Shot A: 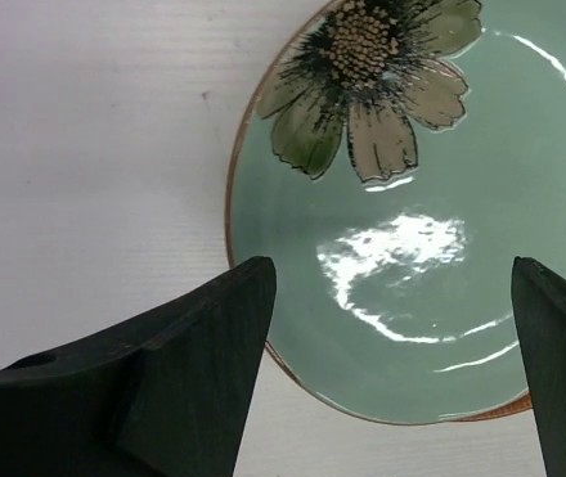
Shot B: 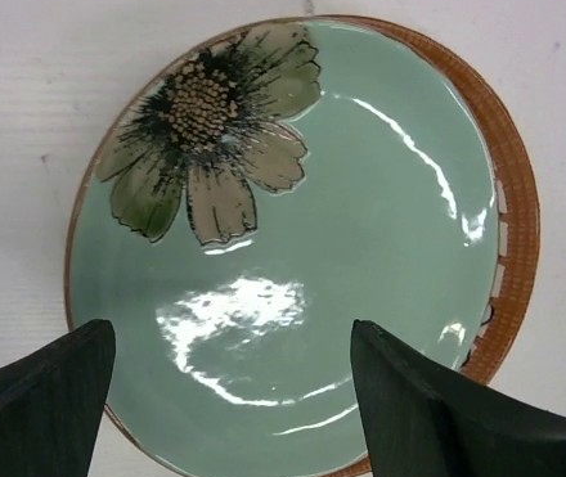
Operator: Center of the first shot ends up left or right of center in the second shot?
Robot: left
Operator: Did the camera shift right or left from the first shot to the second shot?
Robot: right
